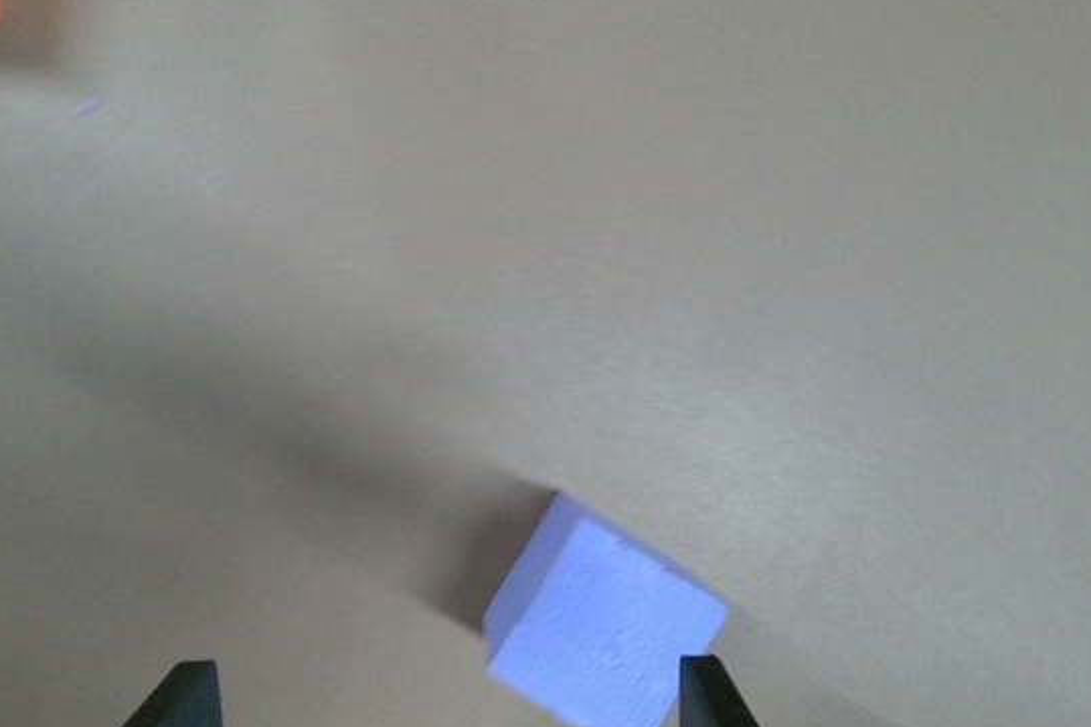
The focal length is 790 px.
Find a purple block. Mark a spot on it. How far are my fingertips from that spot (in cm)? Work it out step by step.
Where the fingertips would meet: at (450, 667), depth ≈ 16.4 cm
Purple block: at (594, 616), depth ≈ 25.5 cm
Ahead = object depth − fingertip depth = 25.5 − 16.4 = 9.1 cm
Right of the fingertips ≈ 4.1 cm
Down from the fingertips ≈ 1.7 cm
Straight-line distance = √(ahead² + right² + down²) = √(9.1² + 4.1² + 1.7²) = 10.1 cm
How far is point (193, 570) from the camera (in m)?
0.31
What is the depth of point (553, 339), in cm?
31.3
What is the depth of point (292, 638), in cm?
30.8
